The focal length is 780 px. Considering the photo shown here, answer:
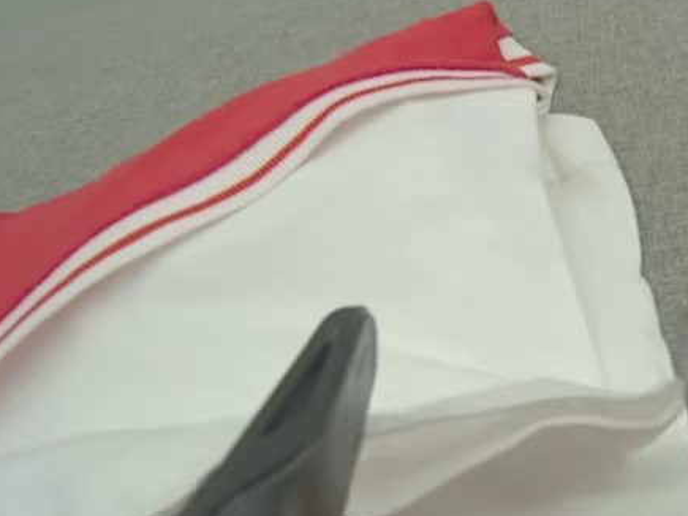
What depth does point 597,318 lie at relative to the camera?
155 mm

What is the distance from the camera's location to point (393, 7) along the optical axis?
29.6 cm

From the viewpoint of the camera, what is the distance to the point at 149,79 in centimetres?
32.4

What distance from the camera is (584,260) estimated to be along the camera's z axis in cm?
16.6

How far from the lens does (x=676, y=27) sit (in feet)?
0.718

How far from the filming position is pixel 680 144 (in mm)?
183

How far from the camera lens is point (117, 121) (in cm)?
30.7

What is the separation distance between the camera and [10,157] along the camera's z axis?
319mm

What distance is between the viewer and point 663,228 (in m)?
0.167
